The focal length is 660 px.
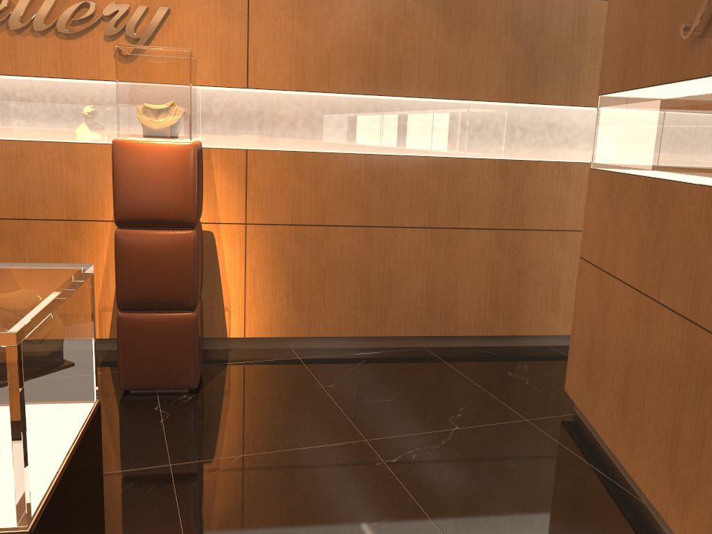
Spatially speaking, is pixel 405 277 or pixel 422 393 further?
pixel 405 277

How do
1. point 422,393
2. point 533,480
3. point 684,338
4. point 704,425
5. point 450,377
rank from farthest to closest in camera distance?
point 450,377, point 422,393, point 533,480, point 684,338, point 704,425

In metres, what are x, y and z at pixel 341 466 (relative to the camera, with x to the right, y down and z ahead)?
(-0.07, 0.97, 3.20)

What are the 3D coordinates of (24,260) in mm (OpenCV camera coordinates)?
(-2222, -42, 4417)

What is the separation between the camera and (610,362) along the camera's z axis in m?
3.32

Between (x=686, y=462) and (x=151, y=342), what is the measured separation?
280 cm

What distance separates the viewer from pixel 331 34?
445 cm

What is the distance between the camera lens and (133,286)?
12.4 ft

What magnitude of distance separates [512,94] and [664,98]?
1.95 metres

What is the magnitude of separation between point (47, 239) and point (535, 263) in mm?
3490

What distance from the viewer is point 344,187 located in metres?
4.68

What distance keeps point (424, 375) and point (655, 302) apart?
1920 millimetres

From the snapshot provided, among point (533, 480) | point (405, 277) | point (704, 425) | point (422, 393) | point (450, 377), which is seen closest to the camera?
point (704, 425)

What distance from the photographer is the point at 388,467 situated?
10.5 feet

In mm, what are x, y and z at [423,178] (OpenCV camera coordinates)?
(488, -640, 4756)

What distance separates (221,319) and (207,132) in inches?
51.6

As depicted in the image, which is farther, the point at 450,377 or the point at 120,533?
the point at 450,377

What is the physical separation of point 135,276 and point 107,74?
1442 millimetres

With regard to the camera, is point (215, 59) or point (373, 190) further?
point (373, 190)

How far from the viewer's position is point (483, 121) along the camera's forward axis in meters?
4.75

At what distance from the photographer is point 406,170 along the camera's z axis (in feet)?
15.5

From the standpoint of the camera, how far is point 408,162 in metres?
4.72

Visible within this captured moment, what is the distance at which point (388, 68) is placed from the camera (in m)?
4.56
